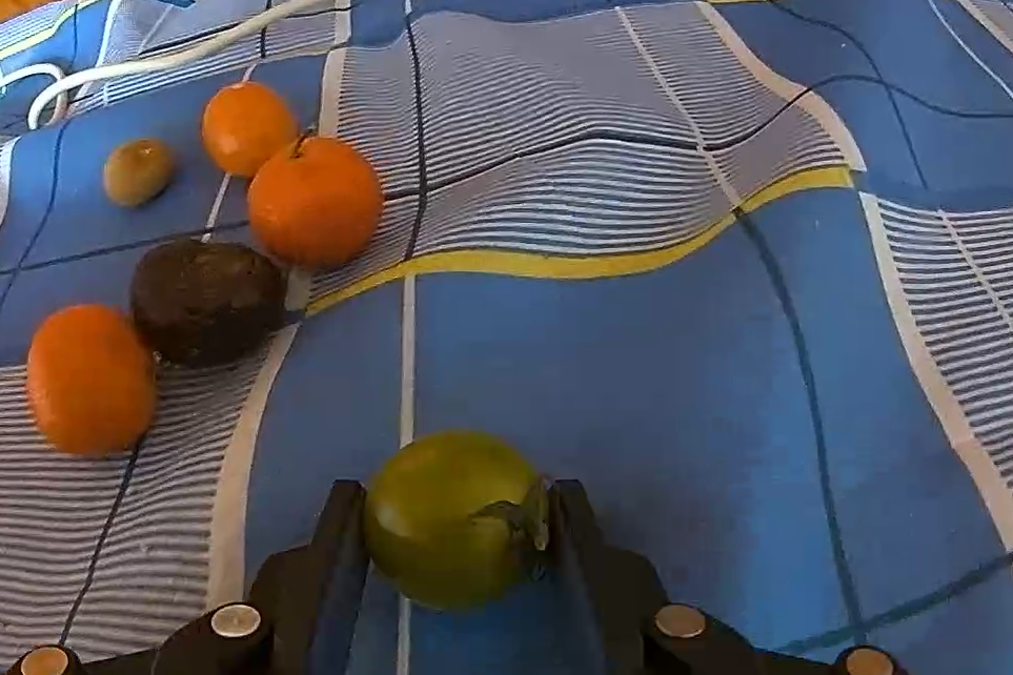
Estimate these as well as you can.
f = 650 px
Prompt: What's the actual width across the green fruit in centimetres? No need to be exact. Just the number.
Response: 3

Prompt: Tell me the distance between the camera and the green fruit. In centimetres, please. No need to be exact. Just the number.
Response: 10

